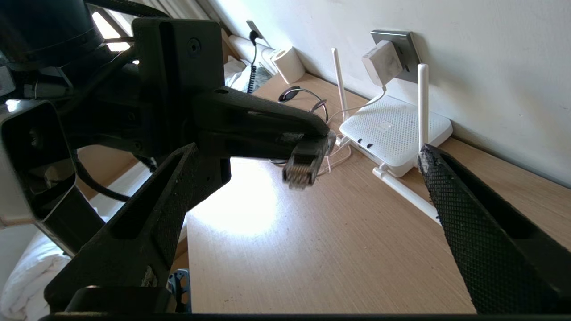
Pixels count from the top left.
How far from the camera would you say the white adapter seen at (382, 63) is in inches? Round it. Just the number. 18
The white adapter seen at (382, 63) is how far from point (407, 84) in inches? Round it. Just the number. 3
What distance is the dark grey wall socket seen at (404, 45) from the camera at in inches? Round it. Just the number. 17
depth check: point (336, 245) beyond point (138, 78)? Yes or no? yes
